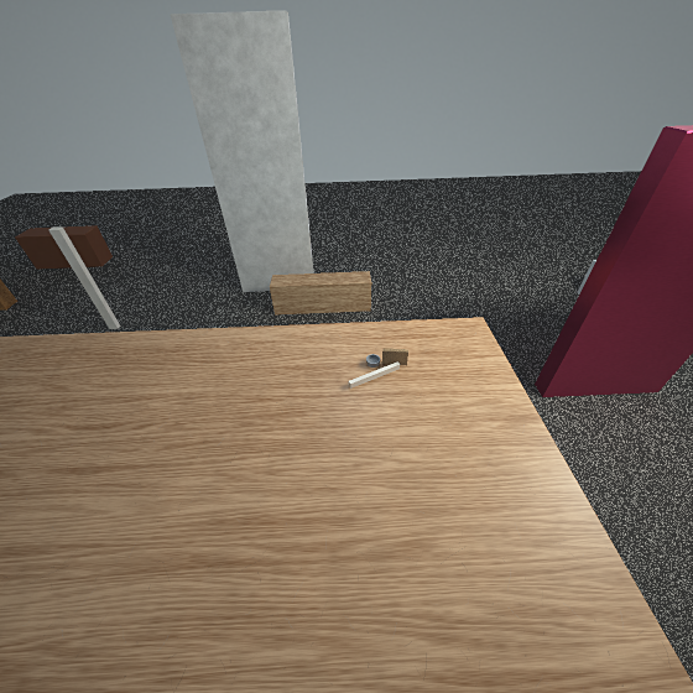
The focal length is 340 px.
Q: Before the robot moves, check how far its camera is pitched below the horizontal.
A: 41 degrees
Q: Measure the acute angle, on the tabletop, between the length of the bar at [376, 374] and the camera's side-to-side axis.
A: 27 degrees
